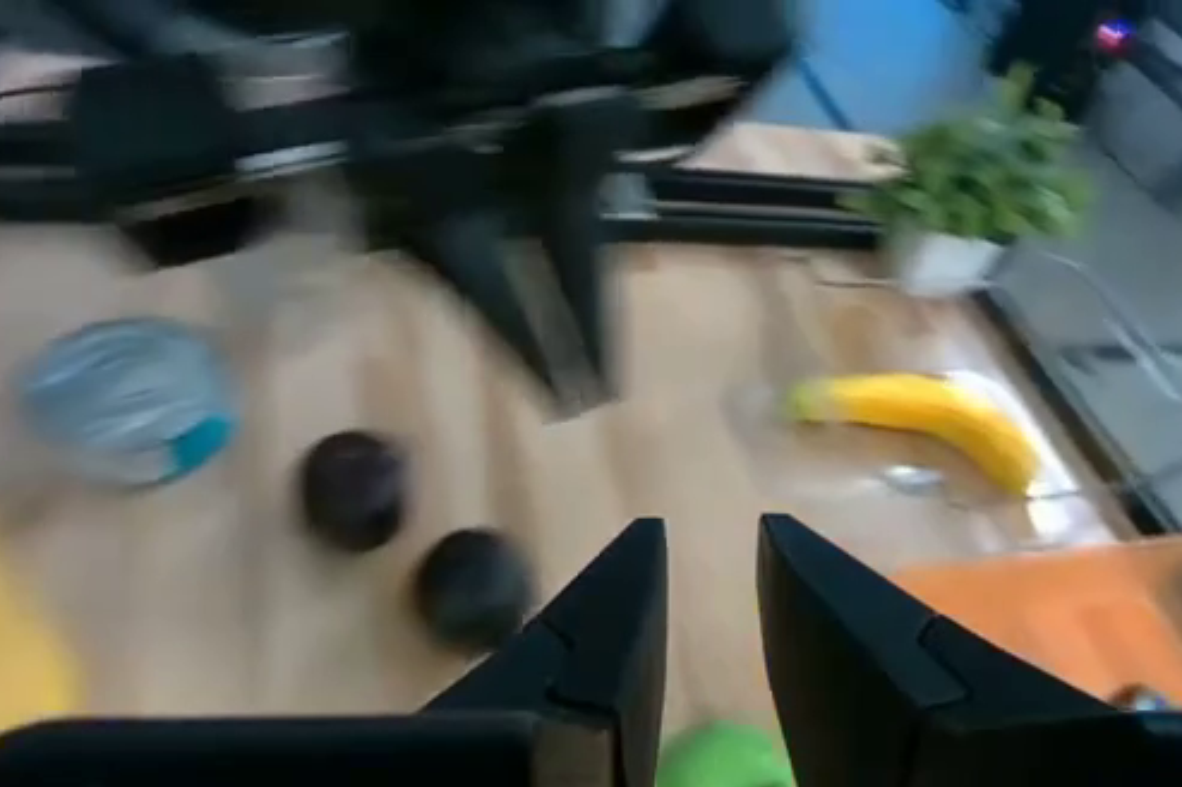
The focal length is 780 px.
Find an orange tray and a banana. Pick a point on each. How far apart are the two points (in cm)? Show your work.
Orange tray: at (1154, 613), depth ≈ 48.2 cm
Banana: at (900, 399), depth ≈ 50.1 cm
Gap across the image ≈ 20.4 cm
Depth gap = 50.1 − 48.2 = 1.9 cm
Distance = √(gap across the image² + depth gap²) = √(20.4² + 1.9²) = 20.5 cm
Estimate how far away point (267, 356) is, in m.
0.440
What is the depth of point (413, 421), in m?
0.438
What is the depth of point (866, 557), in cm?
45.7
